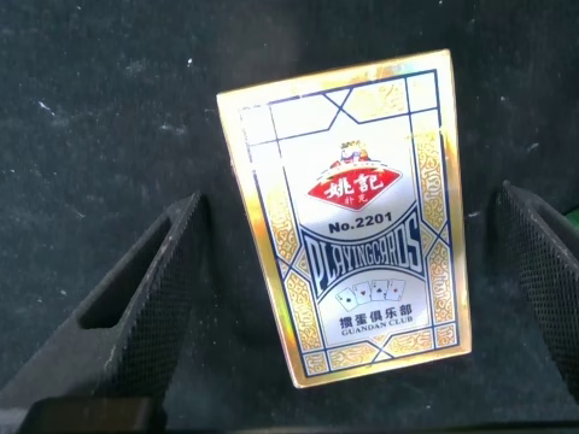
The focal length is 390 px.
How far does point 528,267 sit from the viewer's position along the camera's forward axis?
0.093 meters

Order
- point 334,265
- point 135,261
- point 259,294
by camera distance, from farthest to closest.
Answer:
point 259,294 → point 334,265 → point 135,261

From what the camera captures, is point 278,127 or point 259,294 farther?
point 259,294

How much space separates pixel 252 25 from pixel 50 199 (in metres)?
0.080

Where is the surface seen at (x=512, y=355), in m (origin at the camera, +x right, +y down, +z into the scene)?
(0.087, 0.054, 0.145)

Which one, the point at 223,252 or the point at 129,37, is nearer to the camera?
the point at 129,37

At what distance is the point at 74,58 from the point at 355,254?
0.313ft

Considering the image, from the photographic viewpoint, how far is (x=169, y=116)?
0.379 ft

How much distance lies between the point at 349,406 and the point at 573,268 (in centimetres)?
10.6

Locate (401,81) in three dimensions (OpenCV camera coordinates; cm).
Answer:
(2.9, -3.5, 9.7)

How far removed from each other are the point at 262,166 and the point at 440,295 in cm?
6.7

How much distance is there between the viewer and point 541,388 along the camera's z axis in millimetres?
150

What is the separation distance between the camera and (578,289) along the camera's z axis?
0.074 metres

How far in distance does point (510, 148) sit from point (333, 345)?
0.278ft

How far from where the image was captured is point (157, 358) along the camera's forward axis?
0.088 meters

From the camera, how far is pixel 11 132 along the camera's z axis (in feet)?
0.383

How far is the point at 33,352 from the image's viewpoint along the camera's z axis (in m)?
0.140

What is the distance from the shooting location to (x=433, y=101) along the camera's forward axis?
9.9cm

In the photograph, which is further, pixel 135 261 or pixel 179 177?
pixel 179 177

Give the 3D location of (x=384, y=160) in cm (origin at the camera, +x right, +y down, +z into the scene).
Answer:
(2.6, -1.5, 10.4)

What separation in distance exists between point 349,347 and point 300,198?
52 millimetres

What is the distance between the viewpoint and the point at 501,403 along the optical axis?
0.500 ft

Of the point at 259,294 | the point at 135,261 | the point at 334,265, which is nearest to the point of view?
the point at 135,261
